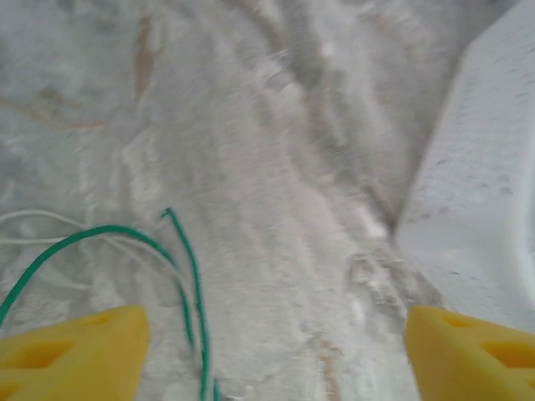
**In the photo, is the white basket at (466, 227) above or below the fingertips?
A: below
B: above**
B

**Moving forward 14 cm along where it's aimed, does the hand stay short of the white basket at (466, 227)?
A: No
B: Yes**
A

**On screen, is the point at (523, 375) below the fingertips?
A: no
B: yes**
B

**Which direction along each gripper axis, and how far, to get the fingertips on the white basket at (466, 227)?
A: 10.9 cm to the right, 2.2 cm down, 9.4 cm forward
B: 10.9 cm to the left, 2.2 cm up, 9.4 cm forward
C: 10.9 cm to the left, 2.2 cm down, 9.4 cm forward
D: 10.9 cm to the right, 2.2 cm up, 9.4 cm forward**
A

